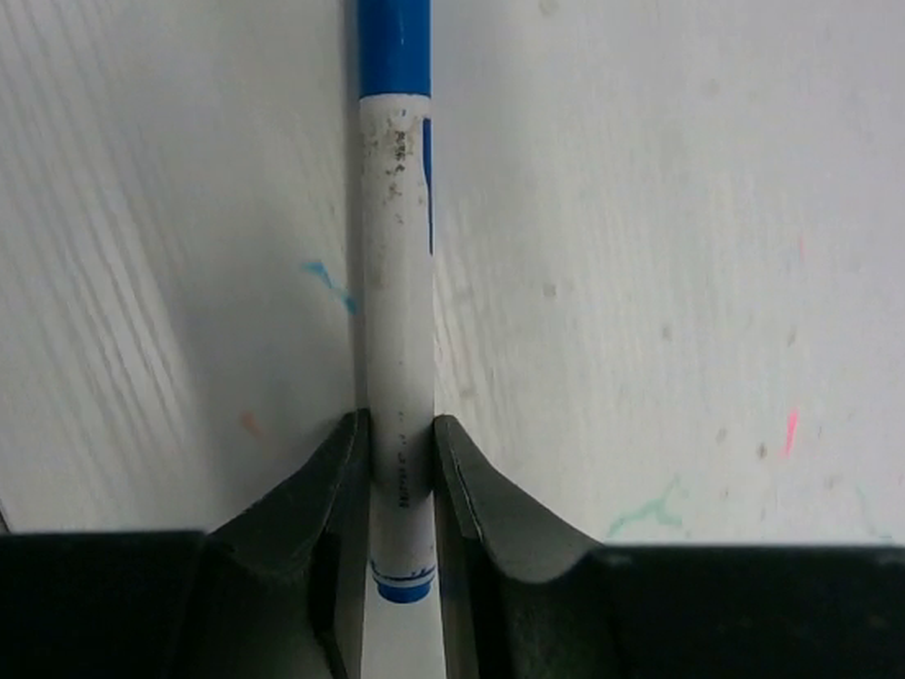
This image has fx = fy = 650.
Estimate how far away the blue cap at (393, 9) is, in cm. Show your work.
Actual size ~ 1.4 cm
Edge pixels: (358, 10), (429, 9)
Size in the image = sqrt((429 - 358)**2 + (10 - 9)**2) = 71 px
Depth = focal length * actual size / size in the image = 650 * 1.4 / 71 = 12.8 cm
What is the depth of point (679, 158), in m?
0.160
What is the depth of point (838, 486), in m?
0.194
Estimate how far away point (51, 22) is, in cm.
12.3
